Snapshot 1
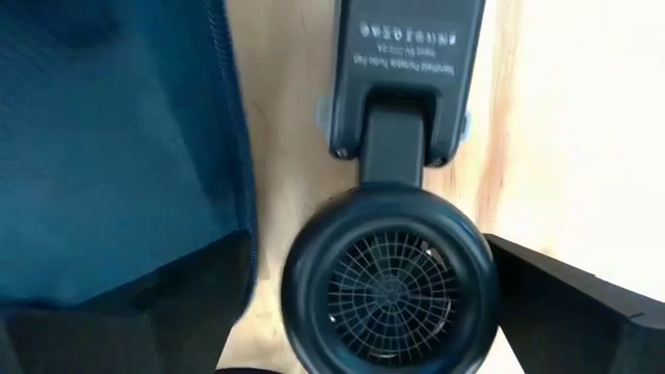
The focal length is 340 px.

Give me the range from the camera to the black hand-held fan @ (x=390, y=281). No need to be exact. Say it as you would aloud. Three inches.
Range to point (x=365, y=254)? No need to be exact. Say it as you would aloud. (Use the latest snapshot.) Three inches.
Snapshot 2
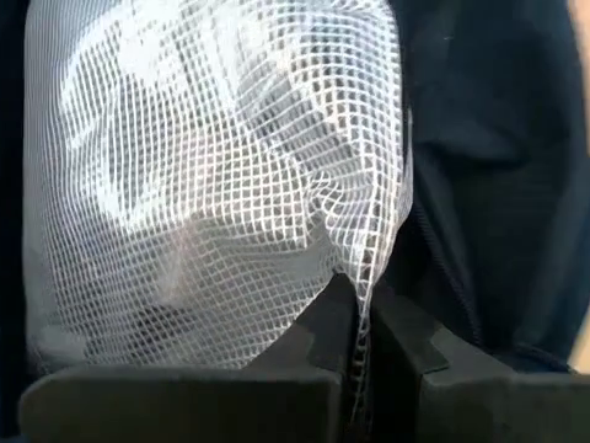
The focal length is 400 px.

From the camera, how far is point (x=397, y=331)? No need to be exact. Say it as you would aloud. Three inches.
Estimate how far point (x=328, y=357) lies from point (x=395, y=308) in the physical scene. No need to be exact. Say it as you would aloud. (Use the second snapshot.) One inch.
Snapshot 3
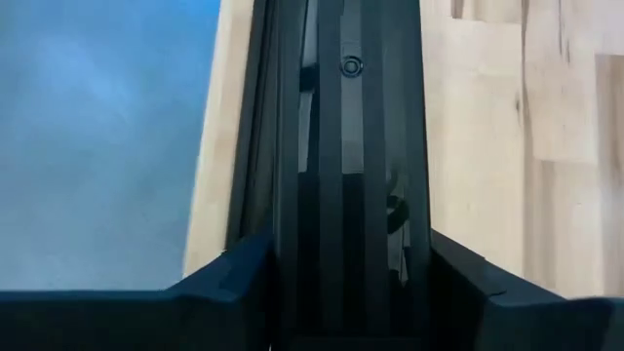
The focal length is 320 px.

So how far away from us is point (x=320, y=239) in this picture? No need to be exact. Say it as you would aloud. Three inches.
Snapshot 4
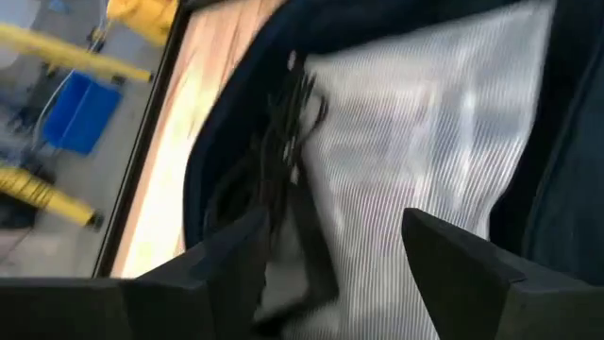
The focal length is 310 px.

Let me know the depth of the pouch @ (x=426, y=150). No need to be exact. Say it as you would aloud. Nine inches.
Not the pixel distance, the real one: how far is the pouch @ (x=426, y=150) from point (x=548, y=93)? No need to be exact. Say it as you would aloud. Three inches.
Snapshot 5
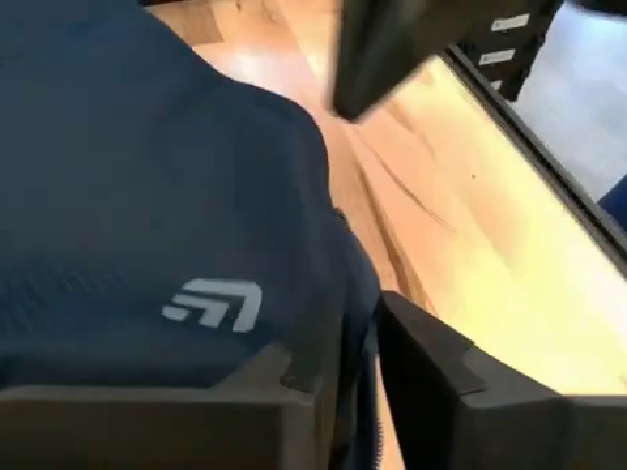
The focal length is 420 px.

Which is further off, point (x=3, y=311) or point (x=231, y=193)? Point (x=231, y=193).
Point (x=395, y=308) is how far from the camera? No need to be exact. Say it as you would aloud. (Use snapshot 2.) Three inches.
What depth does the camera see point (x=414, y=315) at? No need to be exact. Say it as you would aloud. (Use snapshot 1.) Three inches.
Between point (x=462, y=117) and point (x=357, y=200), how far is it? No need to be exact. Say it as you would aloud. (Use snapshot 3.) Six inches.
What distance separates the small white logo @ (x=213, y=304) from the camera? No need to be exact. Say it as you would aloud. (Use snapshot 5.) Six inches.
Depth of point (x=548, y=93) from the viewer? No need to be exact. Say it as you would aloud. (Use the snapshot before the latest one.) Eight inches.
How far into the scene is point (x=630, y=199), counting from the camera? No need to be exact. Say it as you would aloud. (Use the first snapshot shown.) Five inches.
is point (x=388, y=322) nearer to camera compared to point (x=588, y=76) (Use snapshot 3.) Yes.
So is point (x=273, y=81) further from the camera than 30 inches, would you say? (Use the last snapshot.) No.
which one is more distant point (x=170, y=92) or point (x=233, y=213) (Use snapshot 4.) Point (x=170, y=92).
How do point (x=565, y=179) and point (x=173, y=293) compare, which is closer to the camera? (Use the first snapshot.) Point (x=173, y=293).
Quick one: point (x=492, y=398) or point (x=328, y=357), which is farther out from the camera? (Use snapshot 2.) Point (x=328, y=357).
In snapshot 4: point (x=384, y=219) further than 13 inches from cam No.
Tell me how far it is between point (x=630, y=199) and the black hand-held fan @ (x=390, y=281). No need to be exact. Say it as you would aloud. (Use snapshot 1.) Five inches.
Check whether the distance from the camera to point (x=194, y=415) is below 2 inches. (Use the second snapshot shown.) Yes.
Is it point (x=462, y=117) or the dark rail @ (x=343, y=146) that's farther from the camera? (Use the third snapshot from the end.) Point (x=462, y=117).
